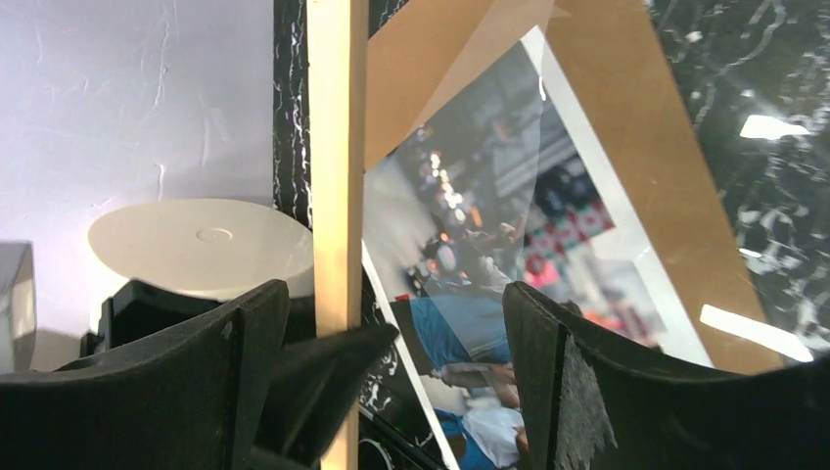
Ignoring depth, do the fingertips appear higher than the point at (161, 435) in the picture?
Yes
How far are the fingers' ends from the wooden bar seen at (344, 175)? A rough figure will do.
Approx. 58 millimetres
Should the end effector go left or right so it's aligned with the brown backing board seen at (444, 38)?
Right
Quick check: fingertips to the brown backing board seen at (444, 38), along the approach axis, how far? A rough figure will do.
Approx. 304 millimetres
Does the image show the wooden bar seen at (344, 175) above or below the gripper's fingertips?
Above
